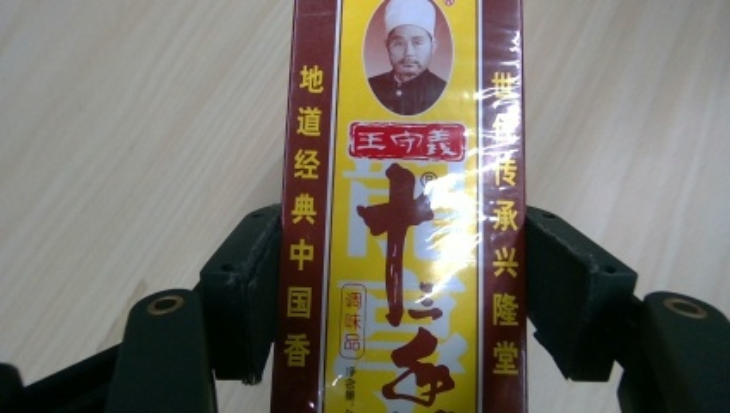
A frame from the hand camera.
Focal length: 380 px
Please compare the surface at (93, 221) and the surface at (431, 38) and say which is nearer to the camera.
surface at (431, 38)
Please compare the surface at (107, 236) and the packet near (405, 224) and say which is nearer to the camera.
packet near (405, 224)
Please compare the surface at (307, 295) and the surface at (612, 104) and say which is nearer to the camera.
surface at (307, 295)
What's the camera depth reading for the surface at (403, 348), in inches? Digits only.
3.0
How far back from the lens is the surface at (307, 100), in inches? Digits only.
3.3
